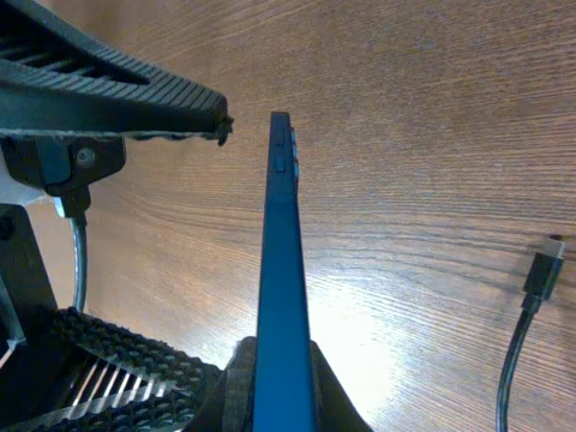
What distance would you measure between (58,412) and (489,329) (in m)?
0.186

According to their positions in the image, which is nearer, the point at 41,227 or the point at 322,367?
the point at 322,367

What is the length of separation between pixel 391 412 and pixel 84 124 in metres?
0.244

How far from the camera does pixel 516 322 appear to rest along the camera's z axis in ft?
0.598

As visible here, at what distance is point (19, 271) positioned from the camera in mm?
136

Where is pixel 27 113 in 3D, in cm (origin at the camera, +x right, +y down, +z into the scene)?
(-4.6, -1.8, 6.8)

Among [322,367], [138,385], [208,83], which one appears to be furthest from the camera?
[208,83]

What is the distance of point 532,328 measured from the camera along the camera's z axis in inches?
6.98

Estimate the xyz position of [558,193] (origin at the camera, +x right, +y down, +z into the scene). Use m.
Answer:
(0.114, -0.009, 0.163)

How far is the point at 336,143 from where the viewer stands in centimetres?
24.9

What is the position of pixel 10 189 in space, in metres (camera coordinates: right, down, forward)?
(-0.112, -0.011, 0.155)

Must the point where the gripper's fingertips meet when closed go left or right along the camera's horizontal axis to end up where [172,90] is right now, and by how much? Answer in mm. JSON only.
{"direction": "left", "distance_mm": 24}

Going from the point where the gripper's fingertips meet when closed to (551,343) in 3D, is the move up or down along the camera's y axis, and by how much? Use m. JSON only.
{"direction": "down", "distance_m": 0.022}

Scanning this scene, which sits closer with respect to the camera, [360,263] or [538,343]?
[538,343]

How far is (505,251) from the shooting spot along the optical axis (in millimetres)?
182

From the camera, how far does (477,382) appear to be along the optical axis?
200mm

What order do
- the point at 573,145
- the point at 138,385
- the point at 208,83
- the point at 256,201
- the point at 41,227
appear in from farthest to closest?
1. the point at 41,227
2. the point at 208,83
3. the point at 256,201
4. the point at 573,145
5. the point at 138,385

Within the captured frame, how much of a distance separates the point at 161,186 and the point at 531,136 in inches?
14.94

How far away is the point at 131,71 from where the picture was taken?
0.086 meters

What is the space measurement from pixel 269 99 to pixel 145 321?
38.9cm

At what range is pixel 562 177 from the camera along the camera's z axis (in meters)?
0.162

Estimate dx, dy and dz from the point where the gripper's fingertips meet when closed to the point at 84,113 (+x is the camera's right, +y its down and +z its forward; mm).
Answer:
(-37, -53, -24)

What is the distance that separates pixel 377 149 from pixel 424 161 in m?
0.031

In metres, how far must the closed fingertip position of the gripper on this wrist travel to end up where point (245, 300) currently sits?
0.258

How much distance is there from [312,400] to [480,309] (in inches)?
6.21

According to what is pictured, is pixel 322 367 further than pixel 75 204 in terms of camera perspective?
No

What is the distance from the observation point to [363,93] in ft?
0.754
